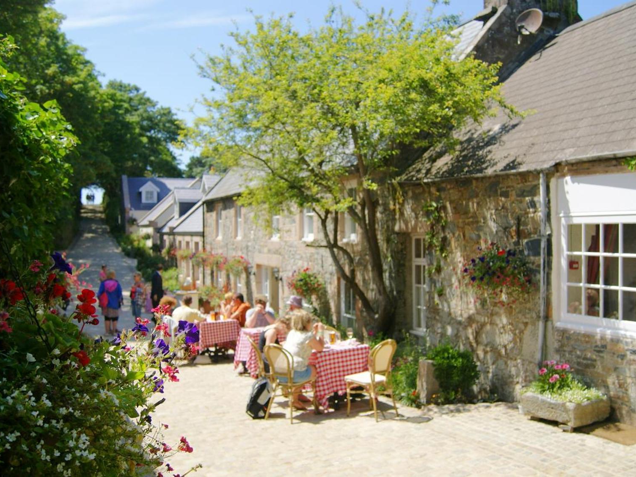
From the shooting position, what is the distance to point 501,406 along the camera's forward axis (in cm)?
865

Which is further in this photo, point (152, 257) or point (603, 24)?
point (152, 257)

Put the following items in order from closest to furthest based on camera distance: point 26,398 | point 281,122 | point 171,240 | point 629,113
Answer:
point 26,398
point 629,113
point 281,122
point 171,240

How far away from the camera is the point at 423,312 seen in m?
11.1

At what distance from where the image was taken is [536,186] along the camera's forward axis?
8.32 metres

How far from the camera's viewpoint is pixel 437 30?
32.5 feet

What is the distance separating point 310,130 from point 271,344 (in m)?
3.39

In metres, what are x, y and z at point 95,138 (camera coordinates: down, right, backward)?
(-6.66, -14.77, -42.93)

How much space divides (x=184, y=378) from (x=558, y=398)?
6.53 meters

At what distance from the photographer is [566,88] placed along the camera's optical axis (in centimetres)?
977

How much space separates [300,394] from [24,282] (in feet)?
19.8

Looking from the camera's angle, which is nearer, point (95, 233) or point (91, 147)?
point (91, 147)

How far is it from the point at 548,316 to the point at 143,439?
6.75m

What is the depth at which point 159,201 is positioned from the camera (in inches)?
2040

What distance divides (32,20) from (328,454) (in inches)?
706

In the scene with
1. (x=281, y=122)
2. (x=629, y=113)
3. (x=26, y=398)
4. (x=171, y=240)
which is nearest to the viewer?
(x=26, y=398)

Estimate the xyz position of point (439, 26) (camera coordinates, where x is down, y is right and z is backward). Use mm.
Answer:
(-3368, 1918, -10255)

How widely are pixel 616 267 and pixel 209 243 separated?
1827 centimetres

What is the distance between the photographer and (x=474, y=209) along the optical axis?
9.30 metres

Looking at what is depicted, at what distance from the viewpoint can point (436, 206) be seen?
996 cm

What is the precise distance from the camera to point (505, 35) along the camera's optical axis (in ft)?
40.6

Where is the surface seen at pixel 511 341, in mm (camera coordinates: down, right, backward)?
(1395, 2612, -8740)

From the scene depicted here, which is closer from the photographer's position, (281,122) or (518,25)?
(281,122)
